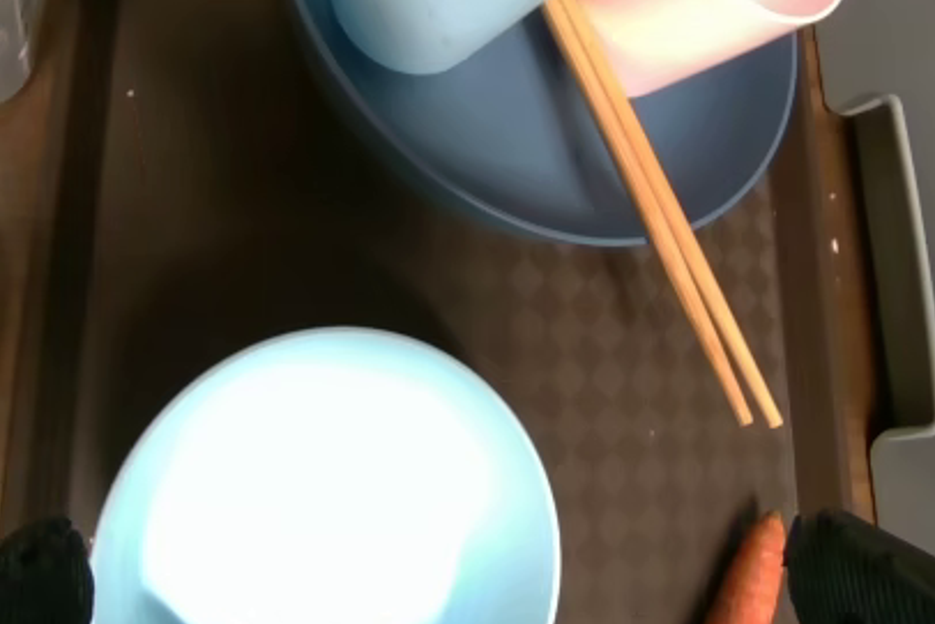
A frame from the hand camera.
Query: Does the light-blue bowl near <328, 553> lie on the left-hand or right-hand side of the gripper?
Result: Left
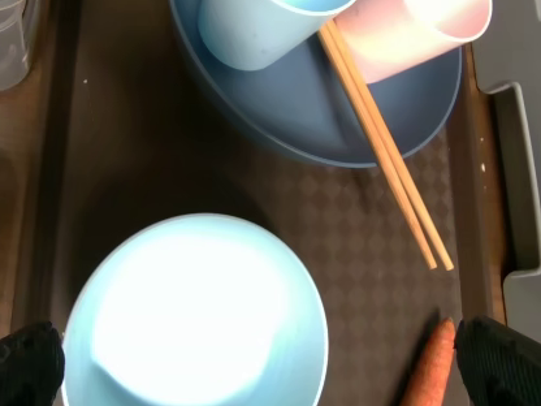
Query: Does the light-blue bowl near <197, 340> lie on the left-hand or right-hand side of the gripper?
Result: Left
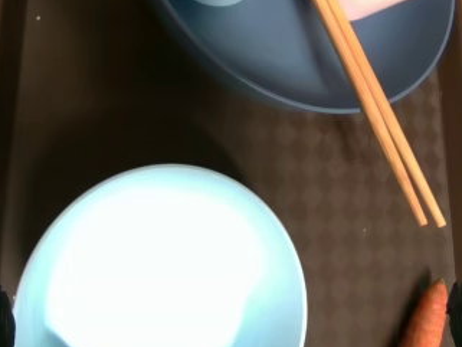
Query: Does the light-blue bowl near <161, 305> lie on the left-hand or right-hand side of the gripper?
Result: Left
